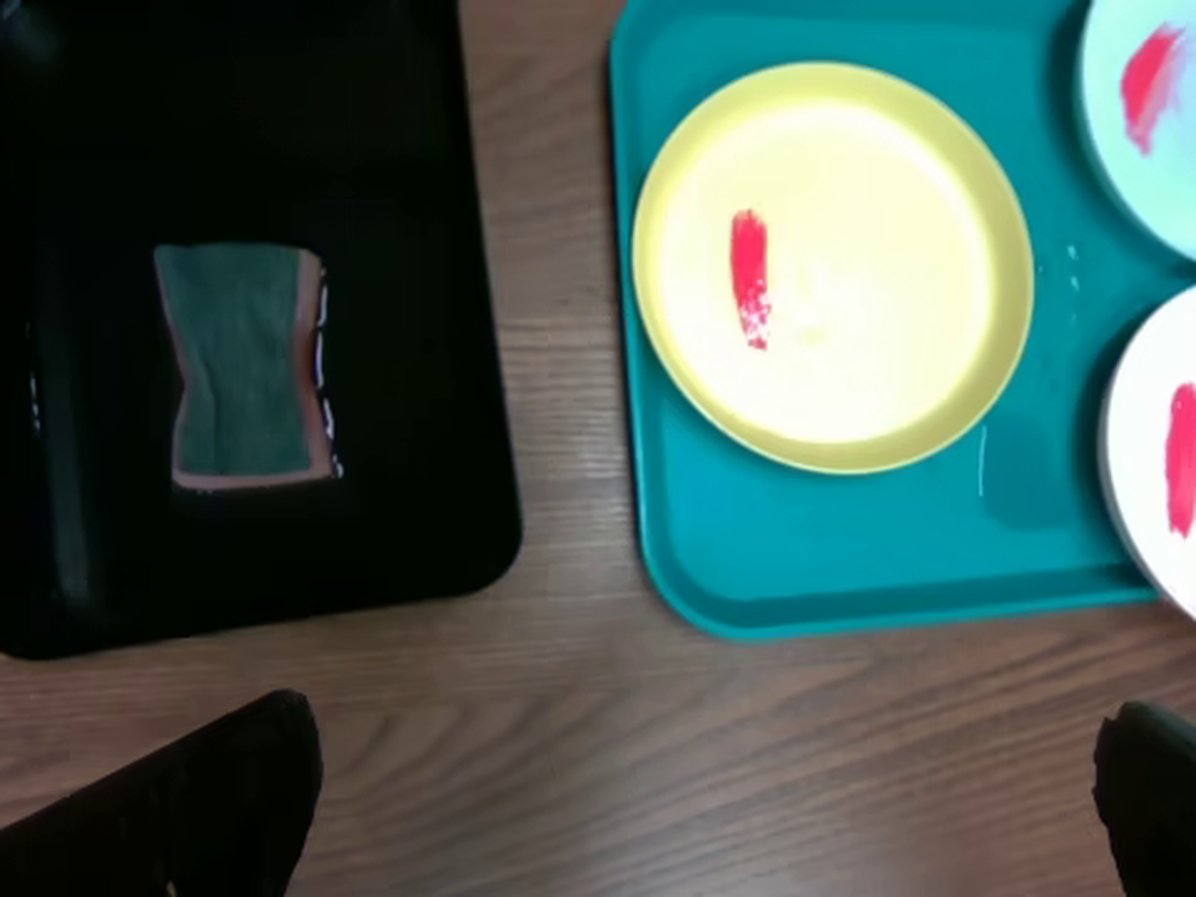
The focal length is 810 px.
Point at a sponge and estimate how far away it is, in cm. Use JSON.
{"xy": [237, 362], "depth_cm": 30.2}
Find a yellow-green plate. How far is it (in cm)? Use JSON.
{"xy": [833, 262], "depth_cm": 37.9}
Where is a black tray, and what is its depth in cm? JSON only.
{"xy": [61, 499], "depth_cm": 31.0}
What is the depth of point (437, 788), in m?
0.33
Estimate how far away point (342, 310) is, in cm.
33.9
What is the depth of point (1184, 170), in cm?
41.5
